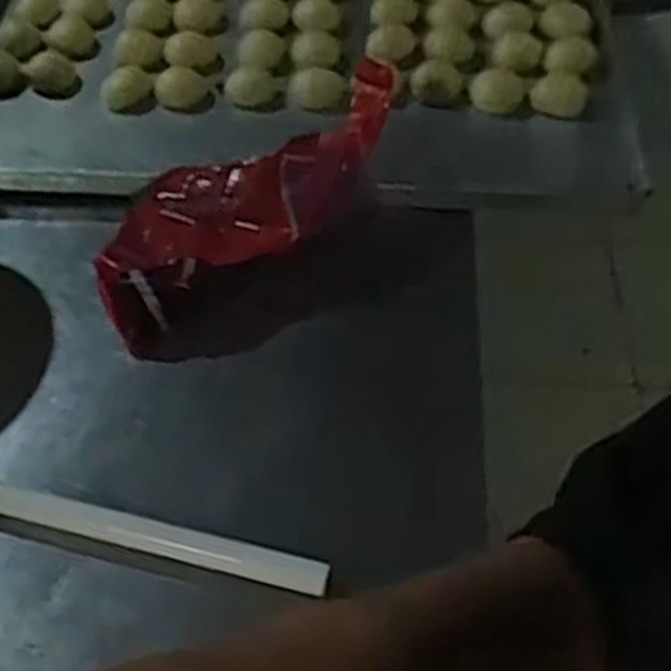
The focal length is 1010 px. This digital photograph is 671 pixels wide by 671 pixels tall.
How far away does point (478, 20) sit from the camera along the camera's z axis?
1117 millimetres

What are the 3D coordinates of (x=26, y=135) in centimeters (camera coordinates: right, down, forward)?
(-32.7, -21.2, 104.7)

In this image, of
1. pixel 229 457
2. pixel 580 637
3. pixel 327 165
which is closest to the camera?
pixel 580 637

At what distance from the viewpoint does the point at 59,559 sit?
68.9 centimetres

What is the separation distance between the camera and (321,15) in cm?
112.7

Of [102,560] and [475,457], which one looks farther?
[475,457]

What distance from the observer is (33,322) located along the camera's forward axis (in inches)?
32.80

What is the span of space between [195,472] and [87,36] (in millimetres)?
587

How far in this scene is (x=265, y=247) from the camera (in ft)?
2.760

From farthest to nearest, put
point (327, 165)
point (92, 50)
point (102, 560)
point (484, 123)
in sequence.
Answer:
point (92, 50) > point (484, 123) > point (327, 165) > point (102, 560)

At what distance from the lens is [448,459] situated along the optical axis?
86.8cm

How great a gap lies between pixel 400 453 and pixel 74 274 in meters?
0.328

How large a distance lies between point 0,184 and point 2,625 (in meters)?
0.455

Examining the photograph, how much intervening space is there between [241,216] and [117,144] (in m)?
0.290

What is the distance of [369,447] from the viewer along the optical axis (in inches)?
33.47

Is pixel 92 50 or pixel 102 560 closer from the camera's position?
pixel 102 560

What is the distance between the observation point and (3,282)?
2.844 feet

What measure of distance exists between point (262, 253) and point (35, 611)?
0.340 meters

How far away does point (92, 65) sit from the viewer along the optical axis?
3.771 feet

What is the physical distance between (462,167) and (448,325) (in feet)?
0.500

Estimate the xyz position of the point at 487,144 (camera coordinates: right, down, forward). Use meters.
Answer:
(0.140, -0.178, 0.973)

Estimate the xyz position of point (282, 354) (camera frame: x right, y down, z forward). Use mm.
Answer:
(-44, 15, 825)

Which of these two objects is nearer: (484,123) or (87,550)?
(87,550)
